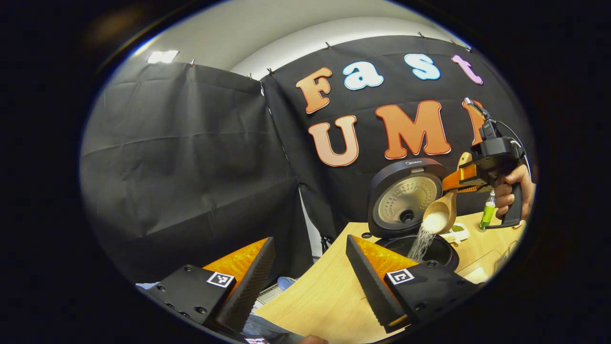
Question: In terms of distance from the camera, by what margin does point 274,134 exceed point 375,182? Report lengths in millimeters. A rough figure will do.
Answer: 767

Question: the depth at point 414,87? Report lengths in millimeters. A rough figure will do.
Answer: 518

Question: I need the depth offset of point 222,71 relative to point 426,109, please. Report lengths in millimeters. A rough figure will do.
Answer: 169

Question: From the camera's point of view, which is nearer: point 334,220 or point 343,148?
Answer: point 343,148

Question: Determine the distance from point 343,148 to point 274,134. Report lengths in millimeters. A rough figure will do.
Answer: 530

